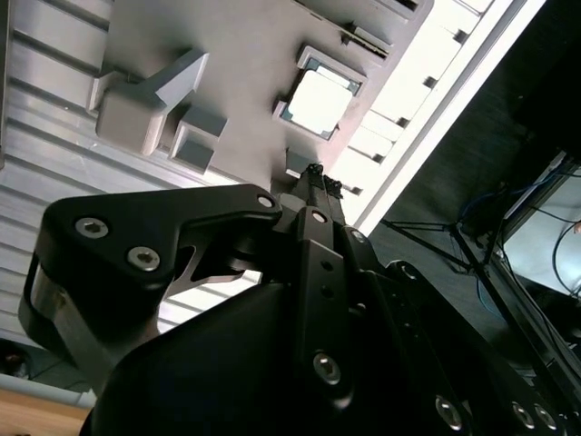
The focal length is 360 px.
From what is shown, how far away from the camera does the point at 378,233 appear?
4.630ft

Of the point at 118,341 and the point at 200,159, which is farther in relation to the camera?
the point at 200,159

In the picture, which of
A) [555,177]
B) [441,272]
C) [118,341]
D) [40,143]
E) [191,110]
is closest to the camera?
[118,341]

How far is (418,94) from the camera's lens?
312 millimetres

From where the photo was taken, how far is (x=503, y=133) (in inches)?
47.07

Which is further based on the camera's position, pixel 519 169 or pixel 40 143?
pixel 519 169

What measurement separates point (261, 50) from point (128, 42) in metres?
0.107

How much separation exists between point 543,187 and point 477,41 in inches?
41.94

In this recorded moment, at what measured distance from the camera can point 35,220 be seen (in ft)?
1.270

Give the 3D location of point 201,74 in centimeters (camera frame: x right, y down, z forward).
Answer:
(-7.2, -11.8, 29.7)

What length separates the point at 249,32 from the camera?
28.1 centimetres

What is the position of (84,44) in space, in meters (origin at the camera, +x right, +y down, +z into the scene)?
(-0.167, -0.140, 0.291)

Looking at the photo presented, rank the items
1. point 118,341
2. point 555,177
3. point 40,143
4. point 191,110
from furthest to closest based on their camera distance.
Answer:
point 555,177
point 40,143
point 191,110
point 118,341

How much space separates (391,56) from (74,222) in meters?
0.258

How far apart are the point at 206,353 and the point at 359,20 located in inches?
11.09

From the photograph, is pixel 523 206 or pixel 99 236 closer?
pixel 99 236

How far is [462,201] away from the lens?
133.7 cm

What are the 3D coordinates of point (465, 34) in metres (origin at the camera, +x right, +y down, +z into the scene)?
(0.142, -0.147, 0.287)

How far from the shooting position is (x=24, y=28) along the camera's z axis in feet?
0.935

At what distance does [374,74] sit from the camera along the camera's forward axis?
0.296 metres

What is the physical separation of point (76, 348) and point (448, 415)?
73 mm

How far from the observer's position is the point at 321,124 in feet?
1.004

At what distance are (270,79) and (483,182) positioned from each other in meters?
1.224
